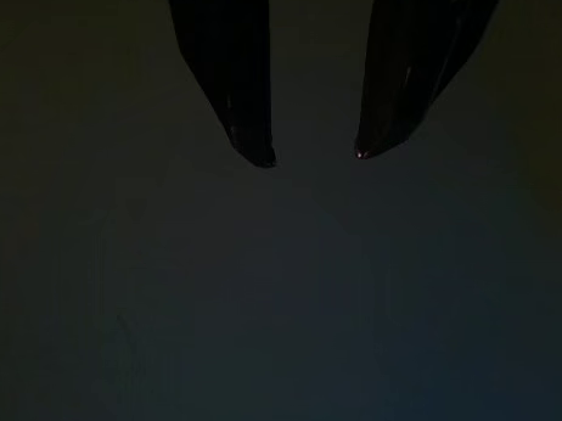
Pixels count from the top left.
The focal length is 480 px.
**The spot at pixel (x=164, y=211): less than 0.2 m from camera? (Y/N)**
N

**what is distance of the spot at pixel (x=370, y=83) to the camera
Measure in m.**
I'd say 0.096 m.

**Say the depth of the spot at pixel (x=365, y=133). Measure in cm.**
Depth: 10.3 cm.

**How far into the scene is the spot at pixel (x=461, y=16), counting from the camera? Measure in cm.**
6.9 cm.

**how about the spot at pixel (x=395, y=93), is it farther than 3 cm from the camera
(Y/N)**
Y

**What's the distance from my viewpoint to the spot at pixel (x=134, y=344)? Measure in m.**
0.267 m from the camera.

